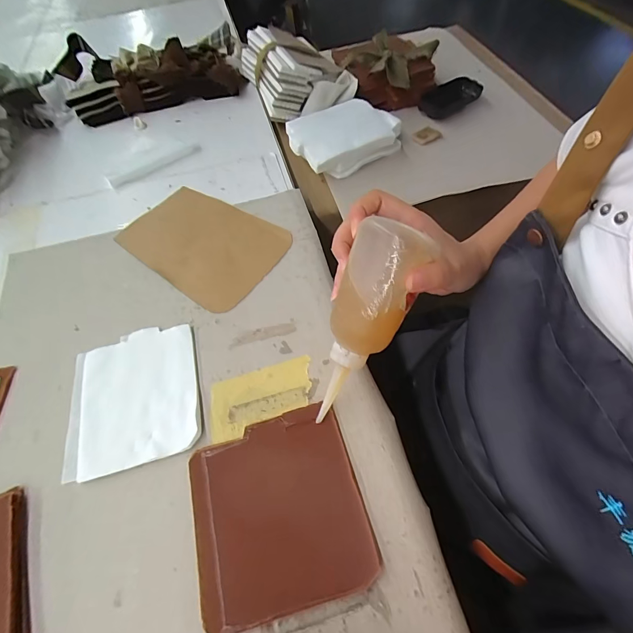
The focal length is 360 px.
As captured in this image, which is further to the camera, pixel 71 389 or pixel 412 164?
pixel 412 164

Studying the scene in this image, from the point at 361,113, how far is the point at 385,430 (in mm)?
458

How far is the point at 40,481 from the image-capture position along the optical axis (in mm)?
308

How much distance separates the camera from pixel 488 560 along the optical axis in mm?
345

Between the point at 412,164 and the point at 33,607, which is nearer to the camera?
the point at 33,607

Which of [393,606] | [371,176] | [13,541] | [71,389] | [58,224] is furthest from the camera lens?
[371,176]

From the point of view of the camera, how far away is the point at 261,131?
0.541 meters

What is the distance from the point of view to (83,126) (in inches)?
23.10

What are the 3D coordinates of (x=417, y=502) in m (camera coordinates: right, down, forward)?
(0.078, 0.145, 0.281)

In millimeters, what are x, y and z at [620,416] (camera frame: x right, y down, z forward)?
(179, 59, 214)

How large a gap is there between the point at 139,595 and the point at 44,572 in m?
0.077

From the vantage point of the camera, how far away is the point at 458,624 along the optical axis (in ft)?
0.790

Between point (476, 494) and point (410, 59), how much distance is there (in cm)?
62.6

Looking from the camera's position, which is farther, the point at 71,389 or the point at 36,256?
the point at 36,256

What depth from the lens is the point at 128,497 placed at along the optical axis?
0.299 m

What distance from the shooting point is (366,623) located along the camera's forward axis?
0.245m

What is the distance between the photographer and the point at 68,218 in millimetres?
476

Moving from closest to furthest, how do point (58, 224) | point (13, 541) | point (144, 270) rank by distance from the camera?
point (13, 541) < point (144, 270) < point (58, 224)

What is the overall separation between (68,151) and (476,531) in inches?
29.14

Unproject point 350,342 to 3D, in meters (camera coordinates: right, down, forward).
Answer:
(0.027, 0.020, 0.284)

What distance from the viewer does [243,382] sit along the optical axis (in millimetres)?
345

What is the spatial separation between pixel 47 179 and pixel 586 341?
67.0 centimetres

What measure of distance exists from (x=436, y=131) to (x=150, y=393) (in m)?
0.538
